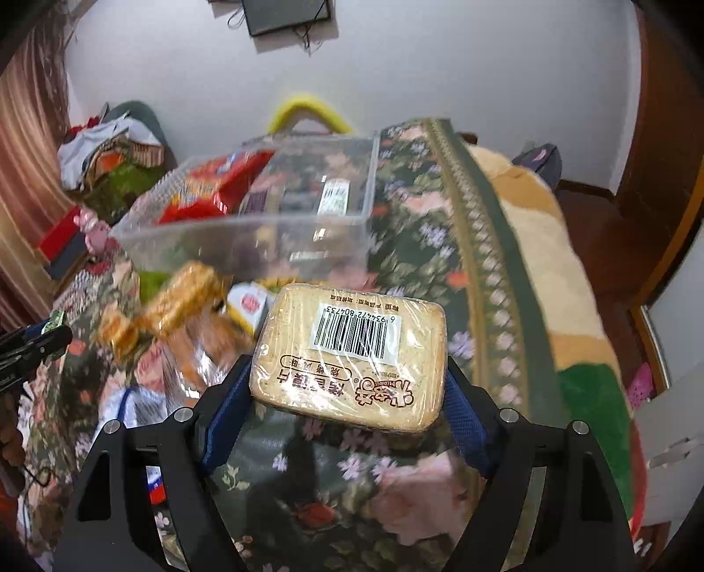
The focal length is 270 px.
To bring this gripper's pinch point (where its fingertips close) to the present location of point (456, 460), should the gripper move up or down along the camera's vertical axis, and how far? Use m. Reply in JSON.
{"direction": "down", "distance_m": 0.057}

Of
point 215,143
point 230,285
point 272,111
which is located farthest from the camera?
point 215,143

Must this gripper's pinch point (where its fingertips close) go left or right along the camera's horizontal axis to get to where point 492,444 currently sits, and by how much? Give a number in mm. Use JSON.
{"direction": "right", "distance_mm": 42}

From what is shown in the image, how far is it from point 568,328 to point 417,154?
36.1 cm

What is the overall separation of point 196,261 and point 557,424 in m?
0.303

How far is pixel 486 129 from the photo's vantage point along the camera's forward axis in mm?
1129

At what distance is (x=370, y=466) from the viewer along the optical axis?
13.0cm

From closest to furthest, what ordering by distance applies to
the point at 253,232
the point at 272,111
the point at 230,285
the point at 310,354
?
the point at 310,354, the point at 253,232, the point at 230,285, the point at 272,111

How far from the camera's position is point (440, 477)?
0.116 meters

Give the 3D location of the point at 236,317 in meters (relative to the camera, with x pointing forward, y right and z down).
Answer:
(0.153, -0.064, 0.015)

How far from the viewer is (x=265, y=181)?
33.4cm

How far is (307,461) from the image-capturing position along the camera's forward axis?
0.134 meters

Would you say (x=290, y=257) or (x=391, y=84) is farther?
(x=391, y=84)

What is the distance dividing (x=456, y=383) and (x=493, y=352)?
8.8 centimetres

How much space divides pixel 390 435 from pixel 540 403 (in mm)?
97

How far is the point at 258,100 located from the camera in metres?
1.114

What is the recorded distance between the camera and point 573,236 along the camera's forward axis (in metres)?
1.016

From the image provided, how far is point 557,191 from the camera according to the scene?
108.1 cm

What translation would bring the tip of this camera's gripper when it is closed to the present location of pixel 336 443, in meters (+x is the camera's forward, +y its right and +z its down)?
(0.012, -0.005, 0.051)

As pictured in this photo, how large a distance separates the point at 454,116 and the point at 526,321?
1.396m

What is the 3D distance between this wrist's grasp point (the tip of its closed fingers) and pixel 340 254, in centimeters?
8.7

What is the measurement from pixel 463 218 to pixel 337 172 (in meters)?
0.146

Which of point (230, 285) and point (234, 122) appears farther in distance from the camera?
point (234, 122)

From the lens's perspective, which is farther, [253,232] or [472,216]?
[472,216]

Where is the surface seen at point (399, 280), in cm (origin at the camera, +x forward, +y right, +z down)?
(21.3, 4.4, -0.9)

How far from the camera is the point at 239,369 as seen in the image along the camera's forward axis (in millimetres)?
96

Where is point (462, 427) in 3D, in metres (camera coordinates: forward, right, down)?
(0.077, 0.040, 0.046)
